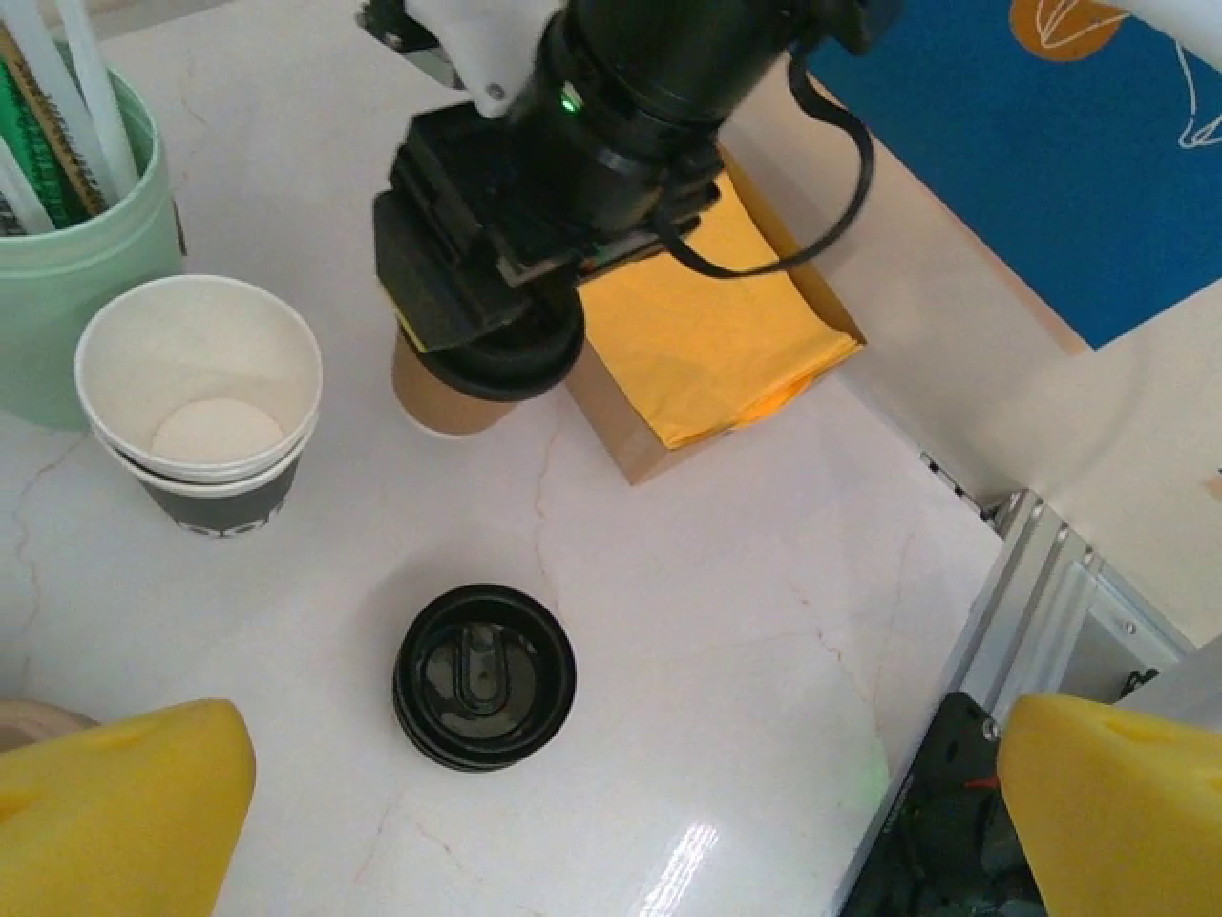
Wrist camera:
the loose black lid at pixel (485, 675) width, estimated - 90 millimetres
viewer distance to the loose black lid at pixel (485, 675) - 386 millimetres
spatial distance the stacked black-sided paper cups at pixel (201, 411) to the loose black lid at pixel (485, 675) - 192 millimetres
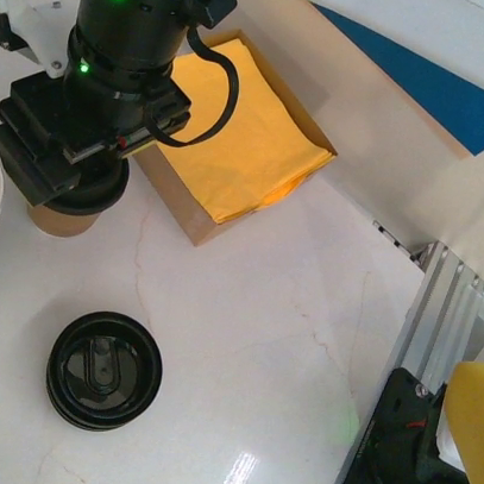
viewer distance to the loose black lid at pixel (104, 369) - 382 millimetres
